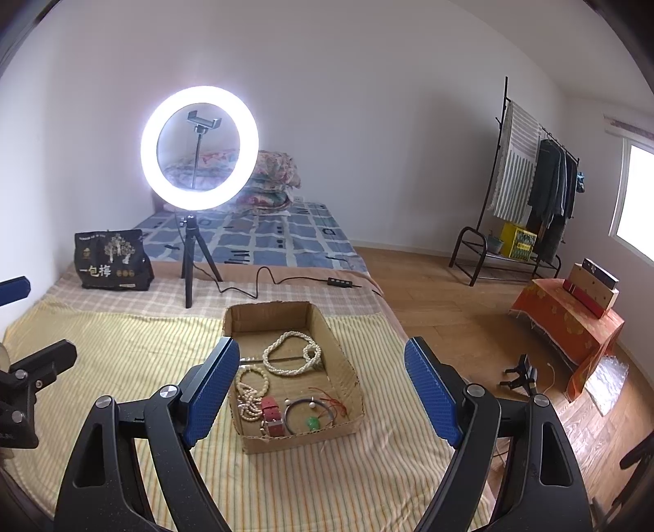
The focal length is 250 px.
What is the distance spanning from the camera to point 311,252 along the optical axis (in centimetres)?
91.5

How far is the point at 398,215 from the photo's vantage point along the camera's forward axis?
1.887 metres

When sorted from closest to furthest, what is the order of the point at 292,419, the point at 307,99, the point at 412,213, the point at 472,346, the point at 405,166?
1. the point at 292,419
2. the point at 472,346
3. the point at 307,99
4. the point at 405,166
5. the point at 412,213

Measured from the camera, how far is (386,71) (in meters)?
1.330

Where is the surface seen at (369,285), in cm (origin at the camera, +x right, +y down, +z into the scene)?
(14.2, 4.0, 73.6)

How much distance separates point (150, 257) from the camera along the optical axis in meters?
0.683

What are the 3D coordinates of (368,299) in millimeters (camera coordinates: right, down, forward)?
(122, 70, 643)

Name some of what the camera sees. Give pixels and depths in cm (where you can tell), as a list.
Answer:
- green stone (313,422): 31.1 cm
- tripod (190,242): 50.9 cm
- black printed bag (110,260): 46.5 cm
- orange-draped stand (568,319)
- smaller bead strand (249,389)
- yellow striped cloth (123,352): 34.0 cm

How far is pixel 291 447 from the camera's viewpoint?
0.270 metres

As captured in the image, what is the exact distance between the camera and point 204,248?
1.815 ft

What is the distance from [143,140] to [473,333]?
1498mm

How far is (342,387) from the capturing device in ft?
1.187

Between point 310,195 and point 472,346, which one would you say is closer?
point 472,346

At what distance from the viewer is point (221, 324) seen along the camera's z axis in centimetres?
47.2

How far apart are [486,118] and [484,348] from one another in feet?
6.182

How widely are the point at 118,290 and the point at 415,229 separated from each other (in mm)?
2001

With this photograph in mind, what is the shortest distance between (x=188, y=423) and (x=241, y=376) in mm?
339

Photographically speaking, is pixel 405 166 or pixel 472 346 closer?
pixel 472 346
